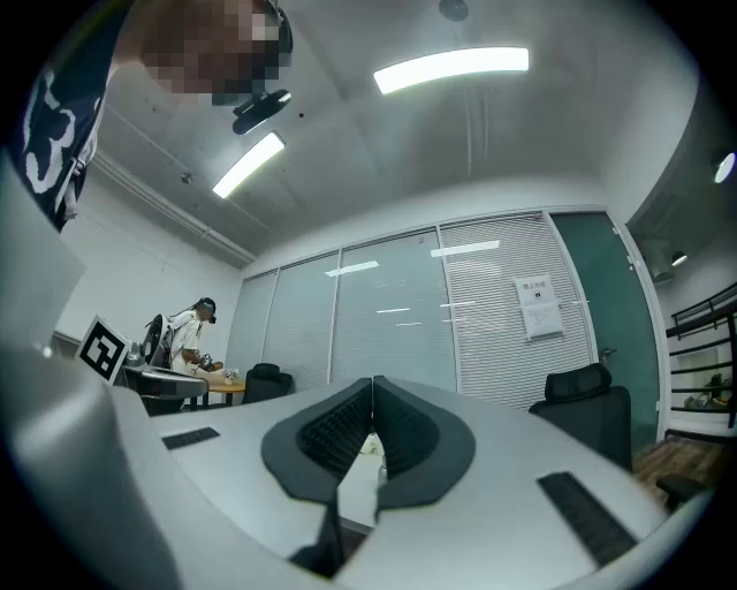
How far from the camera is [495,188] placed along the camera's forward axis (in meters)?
1.44

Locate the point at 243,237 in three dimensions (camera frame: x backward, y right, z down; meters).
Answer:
(-2.952, -2.603, -1.099)

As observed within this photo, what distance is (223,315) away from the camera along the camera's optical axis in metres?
2.33

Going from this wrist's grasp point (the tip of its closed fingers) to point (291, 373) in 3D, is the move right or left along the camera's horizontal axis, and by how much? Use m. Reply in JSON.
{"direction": "left", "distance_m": 0.824}

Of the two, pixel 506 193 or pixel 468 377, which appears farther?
pixel 506 193

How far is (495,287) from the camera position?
45.98 inches

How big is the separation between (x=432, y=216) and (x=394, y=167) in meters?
1.15

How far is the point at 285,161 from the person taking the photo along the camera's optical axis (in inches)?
79.18

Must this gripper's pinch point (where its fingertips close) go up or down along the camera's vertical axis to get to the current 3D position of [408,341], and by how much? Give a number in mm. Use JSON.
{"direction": "down", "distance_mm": 326}

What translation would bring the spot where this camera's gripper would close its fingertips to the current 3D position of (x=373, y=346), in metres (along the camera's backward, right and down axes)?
(-1.288, 0.012, 0.388)

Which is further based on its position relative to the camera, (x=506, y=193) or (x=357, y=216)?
(x=357, y=216)

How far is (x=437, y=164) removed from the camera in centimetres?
188.2

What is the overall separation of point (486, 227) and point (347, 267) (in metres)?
1.42

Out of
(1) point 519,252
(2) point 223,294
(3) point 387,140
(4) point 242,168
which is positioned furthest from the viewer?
(2) point 223,294

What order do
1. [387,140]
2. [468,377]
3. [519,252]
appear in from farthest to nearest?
[387,140], [519,252], [468,377]

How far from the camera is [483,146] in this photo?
147.2 cm

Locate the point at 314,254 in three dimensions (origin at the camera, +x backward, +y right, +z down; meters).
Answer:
(-2.064, -0.717, -0.475)

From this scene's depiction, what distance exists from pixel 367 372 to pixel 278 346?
1.14 metres

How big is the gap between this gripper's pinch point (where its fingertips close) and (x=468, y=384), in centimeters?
125.9

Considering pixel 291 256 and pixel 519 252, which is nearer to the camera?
pixel 519 252

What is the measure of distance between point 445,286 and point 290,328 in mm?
1632

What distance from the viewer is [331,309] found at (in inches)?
66.46

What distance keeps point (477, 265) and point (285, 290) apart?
2143 mm

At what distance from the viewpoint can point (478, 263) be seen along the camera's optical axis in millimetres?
1290

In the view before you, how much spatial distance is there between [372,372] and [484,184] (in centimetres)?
216.4

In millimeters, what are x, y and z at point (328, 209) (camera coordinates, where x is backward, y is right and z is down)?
(-2402, -657, -1239)

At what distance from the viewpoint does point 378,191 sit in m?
2.11
